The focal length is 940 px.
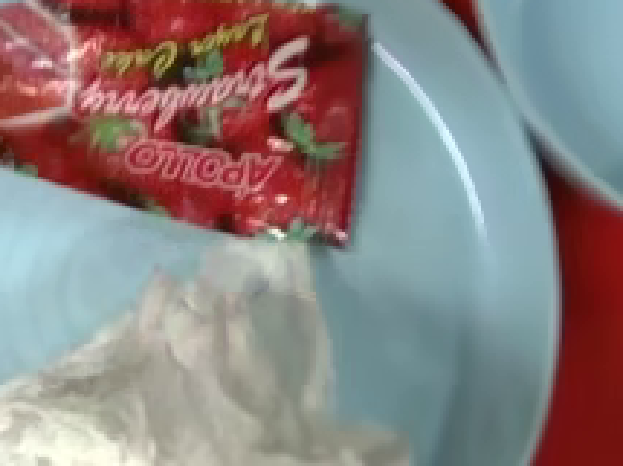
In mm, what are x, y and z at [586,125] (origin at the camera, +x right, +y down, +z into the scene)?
(62, -24, 211)

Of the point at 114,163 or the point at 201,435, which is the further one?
the point at 114,163

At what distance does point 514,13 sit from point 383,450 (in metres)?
0.096

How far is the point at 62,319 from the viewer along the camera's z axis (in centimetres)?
21.5

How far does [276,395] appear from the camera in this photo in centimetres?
17.0

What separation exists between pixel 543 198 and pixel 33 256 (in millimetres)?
115

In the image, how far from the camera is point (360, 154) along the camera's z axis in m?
0.214

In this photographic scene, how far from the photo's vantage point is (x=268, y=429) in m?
0.166

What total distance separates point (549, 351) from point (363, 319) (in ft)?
0.134

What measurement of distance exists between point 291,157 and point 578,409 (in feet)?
0.276

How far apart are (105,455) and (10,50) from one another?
9.7cm

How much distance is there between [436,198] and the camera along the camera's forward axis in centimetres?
21.0

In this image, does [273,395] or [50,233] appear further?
[50,233]

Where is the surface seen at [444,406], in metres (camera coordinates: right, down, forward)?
(0.029, 0.037, 0.204)

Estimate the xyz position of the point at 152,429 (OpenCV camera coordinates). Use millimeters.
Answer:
(-26, 32, 157)

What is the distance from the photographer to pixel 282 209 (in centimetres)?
21.1

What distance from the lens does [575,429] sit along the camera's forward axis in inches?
8.21

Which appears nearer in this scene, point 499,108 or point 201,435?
point 201,435

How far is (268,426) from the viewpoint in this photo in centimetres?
16.6

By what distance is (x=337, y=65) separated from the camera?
0.211 m

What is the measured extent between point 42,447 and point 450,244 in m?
0.095
